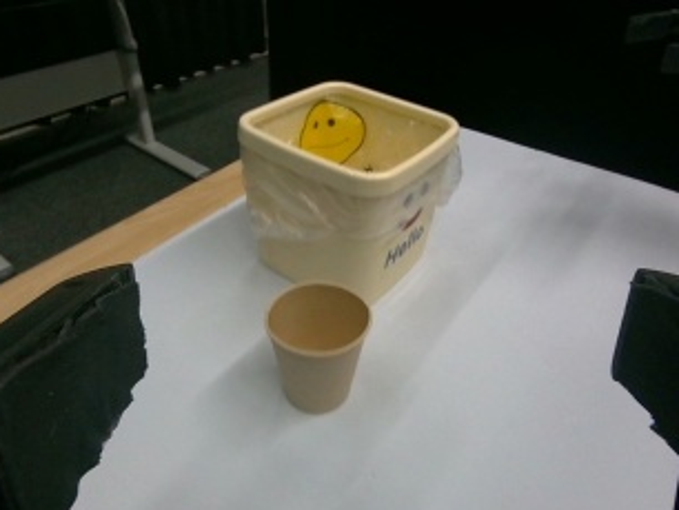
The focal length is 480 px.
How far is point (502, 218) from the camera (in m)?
0.592
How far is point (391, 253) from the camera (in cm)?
44.1
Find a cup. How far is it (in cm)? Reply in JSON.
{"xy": [318, 322], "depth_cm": 38.8}
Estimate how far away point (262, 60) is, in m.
3.147
